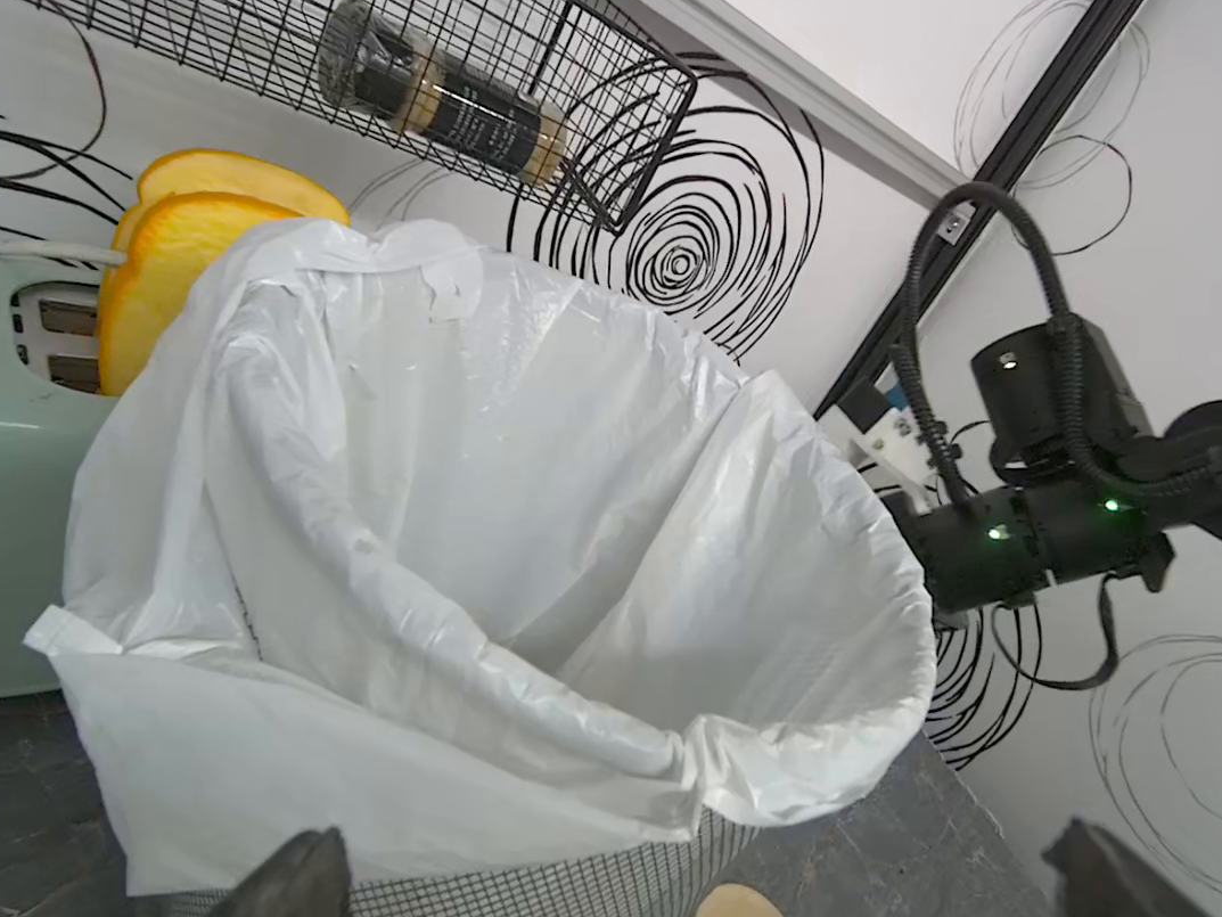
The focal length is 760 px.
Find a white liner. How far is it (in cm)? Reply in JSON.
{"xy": [436, 500], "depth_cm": 36.1}
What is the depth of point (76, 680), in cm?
15.5
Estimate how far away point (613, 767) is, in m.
0.17
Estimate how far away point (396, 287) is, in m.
0.29
